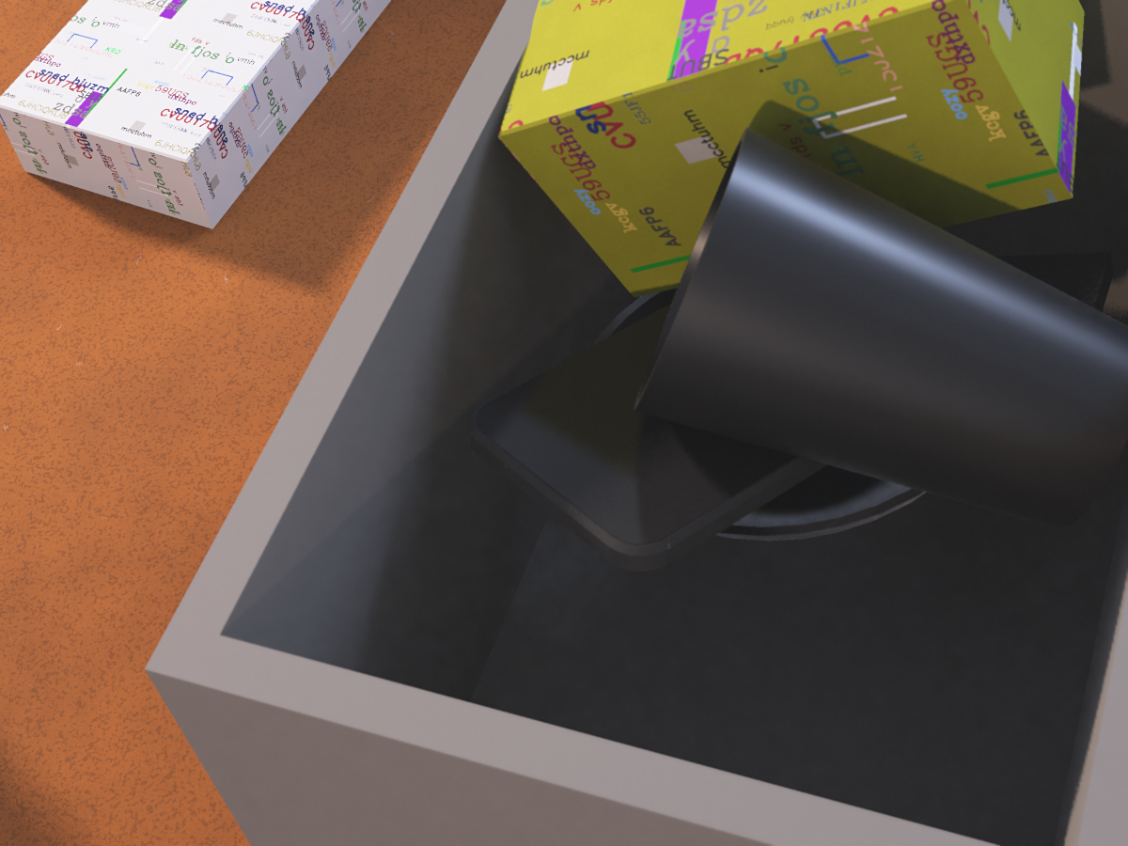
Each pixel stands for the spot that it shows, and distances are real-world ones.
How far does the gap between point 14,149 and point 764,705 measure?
1.251ft

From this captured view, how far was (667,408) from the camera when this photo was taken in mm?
408

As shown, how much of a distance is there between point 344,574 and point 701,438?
93mm

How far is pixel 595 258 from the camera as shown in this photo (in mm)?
576

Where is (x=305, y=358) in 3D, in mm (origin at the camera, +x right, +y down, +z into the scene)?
(-93, -23, 642)

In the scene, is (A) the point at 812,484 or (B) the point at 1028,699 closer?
(A) the point at 812,484

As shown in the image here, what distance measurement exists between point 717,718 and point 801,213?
7.73 inches

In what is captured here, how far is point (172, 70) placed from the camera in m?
0.688

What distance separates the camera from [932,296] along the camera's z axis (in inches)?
15.46

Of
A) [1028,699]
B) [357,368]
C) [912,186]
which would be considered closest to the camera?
[357,368]

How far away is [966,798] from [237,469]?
10.54 inches

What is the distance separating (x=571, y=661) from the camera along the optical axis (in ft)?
1.810

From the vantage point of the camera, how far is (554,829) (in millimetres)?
363

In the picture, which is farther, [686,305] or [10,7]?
[10,7]

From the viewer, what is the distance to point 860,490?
0.469 m

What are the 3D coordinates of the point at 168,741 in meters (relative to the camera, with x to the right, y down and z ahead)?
(-0.123, 0.099, 0.554)

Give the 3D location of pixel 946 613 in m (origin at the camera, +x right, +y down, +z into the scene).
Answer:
(0.118, 0.059, 0.547)

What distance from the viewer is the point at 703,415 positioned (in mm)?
407

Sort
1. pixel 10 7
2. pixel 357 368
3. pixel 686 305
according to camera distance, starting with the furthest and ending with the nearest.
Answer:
pixel 10 7 > pixel 357 368 > pixel 686 305

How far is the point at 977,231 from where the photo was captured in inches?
23.58

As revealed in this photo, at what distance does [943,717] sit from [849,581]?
5.4 centimetres

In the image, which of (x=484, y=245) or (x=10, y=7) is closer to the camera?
(x=484, y=245)

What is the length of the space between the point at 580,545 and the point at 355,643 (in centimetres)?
14.3
